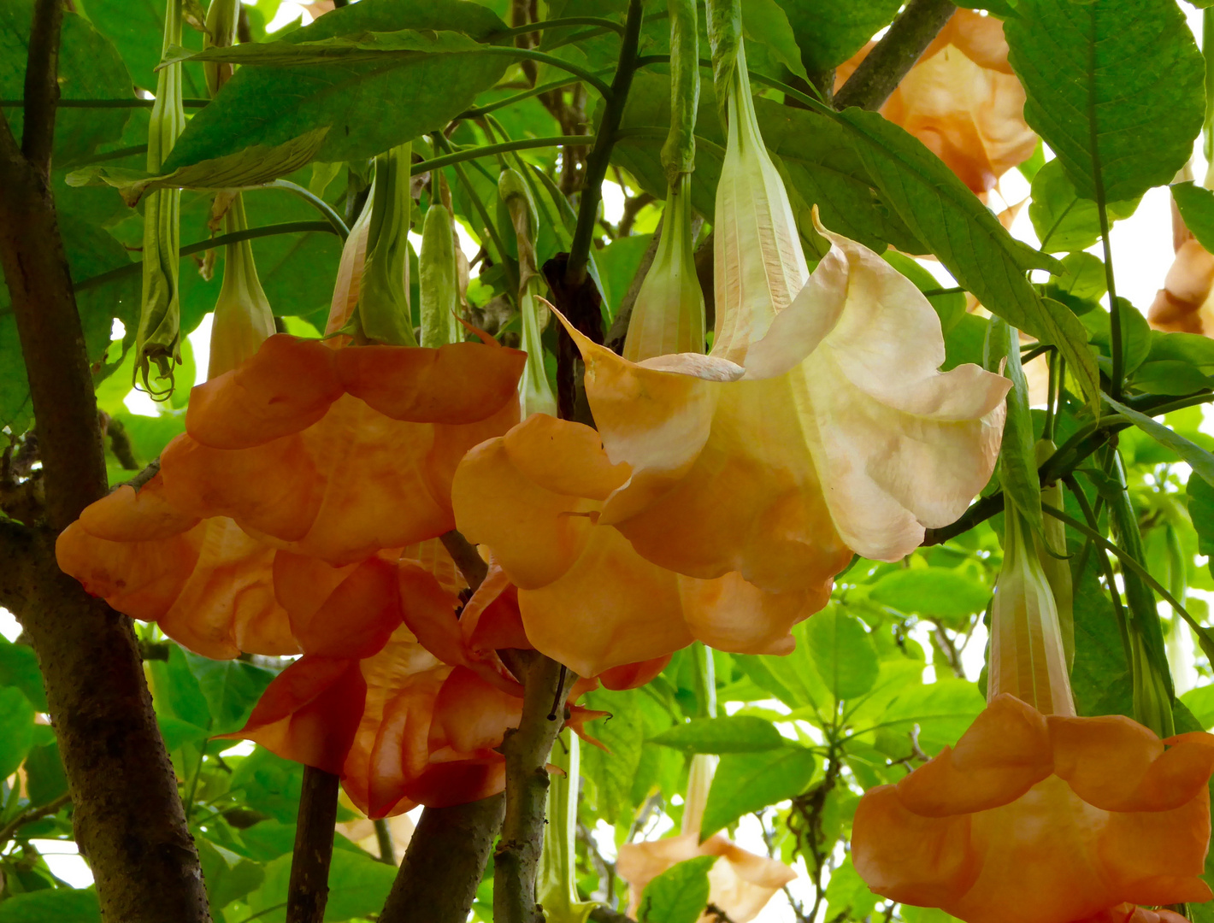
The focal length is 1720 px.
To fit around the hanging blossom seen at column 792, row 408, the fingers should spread 13.7 centimetres.
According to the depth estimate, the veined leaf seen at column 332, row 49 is 68.6 centimetres from the camera.
